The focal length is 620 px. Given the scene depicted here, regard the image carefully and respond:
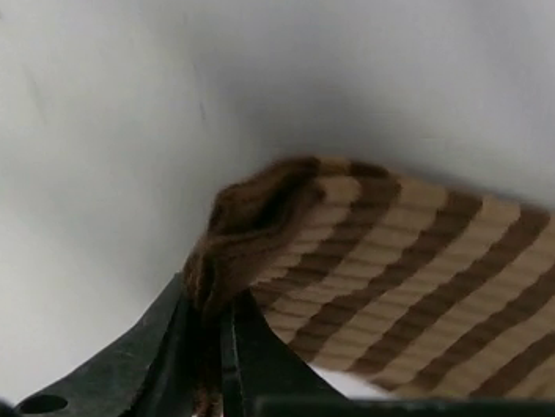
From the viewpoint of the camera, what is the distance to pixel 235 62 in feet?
0.419

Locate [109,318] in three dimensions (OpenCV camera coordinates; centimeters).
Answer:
(-4.7, 3.1, 17.0)

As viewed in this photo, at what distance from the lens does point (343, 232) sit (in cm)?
14.0

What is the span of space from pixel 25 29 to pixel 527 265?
0.129 metres

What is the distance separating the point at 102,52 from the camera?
121 mm

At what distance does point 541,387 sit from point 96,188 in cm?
15.7

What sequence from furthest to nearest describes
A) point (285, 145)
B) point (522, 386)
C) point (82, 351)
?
point (522, 386) → point (82, 351) → point (285, 145)

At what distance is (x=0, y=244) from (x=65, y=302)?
0.026 metres

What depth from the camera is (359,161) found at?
5.85 inches

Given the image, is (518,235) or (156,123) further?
(518,235)

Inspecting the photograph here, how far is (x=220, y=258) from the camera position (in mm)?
128

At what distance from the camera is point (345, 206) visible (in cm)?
13.6

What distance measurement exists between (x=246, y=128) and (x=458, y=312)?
0.076 m

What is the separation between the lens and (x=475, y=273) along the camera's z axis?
0.518 feet

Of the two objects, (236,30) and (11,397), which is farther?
(11,397)

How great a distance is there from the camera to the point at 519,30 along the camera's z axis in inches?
5.35

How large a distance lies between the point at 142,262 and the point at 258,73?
6.0cm

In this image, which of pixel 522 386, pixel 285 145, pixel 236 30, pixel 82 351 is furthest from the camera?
pixel 522 386

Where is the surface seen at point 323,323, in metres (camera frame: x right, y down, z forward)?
(0.011, 0.029, 0.157)

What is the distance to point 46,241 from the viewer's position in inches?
5.85

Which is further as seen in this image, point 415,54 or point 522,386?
point 522,386

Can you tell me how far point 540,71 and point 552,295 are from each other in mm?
61

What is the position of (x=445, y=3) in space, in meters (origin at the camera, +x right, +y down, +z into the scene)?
(0.034, -0.042, 0.129)
